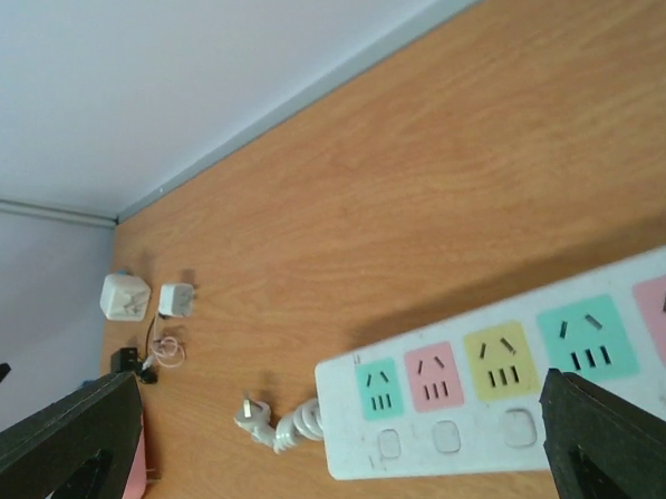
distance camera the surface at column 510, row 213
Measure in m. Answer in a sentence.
The distance from the camera to the surface at column 510, row 213 is 0.255 m.
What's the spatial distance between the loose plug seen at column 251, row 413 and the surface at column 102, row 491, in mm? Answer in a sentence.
The actual distance between the loose plug seen at column 251, row 413 and the surface at column 102, row 491 is close to 324 mm.
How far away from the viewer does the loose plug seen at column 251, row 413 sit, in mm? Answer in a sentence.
The depth of the loose plug seen at column 251, row 413 is 389 mm.
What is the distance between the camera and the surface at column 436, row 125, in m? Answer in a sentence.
In this image, the depth of the surface at column 436, row 125 is roughly 0.305 m.
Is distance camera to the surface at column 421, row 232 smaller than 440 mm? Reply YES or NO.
YES
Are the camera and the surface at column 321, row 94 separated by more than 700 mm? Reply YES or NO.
NO
